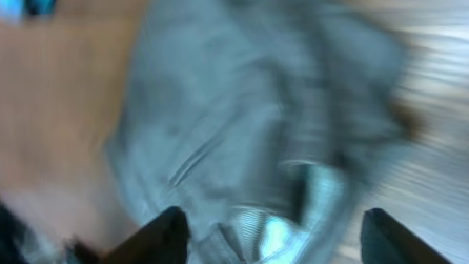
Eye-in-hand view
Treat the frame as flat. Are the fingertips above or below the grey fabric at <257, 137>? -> The fingertips appear below the grey fabric at <257, 137> in the frame.
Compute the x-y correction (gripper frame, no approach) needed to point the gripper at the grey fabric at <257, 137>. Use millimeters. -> Go 14mm left and 63mm down.
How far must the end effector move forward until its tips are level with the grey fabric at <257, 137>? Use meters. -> About 0.154m along the axis.
